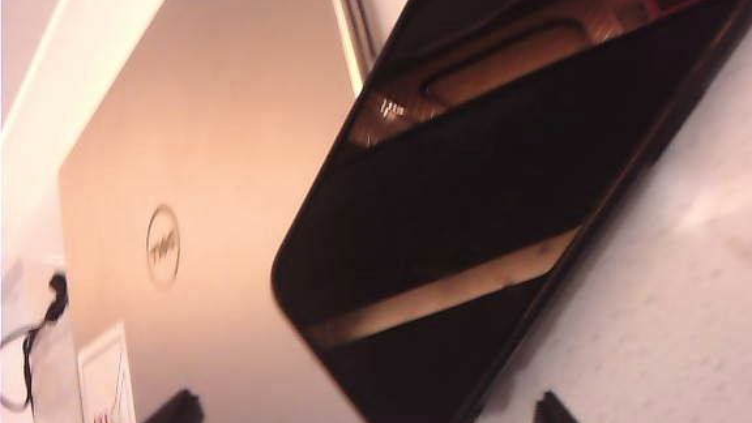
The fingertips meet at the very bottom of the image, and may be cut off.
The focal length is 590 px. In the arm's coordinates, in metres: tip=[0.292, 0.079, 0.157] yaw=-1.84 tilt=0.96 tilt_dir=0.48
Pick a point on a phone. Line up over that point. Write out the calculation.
Phone: at (576, 12)
Spot straight below the gripper: (607, 355)
Gap right in the picture ≈ 0.003 m
Gap up in the picture ≈ 0.083 m
Picture right, in the arm's axes = (cos(yaw), sin(yaw)) = (cos(-1.84), sin(-1.84)) = (-0.266, -0.964)
Picture up, in the arm's axes = (-sin(yaw), cos(yaw)) = (0.964, -0.266)
Move = gap right × picture right + gap up × picture up = 0.003 × (-0.266, -0.964) + 0.083 × (0.964, -0.266) = (0.079, -0.025) m
New position = tip + move = (0.292, 0.079) + (0.079, -0.025) = (0.371, 0.054) m
Distance to move = √(0.079² + (-0.025)²) = 0.083 m
Already lined up (within 0.02 m)? 0.083 ≥ 0.02, so no
